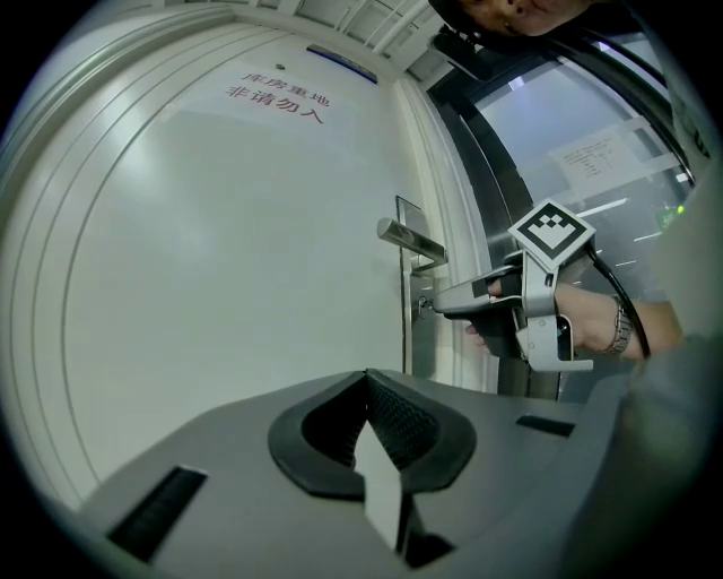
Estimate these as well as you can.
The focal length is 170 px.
the spot at (327, 357) to the handle @ (409, 240) dist: 6.3 inches
the spot at (409, 337) distance from the spot at (360, 201): 8.5 inches
the spot at (253, 308) depth: 5.8 inches
the handle @ (409, 240) z distance from camera: 7.2 inches
direct distance the spot at (258, 163)–the spot at (253, 308): 7.0 inches
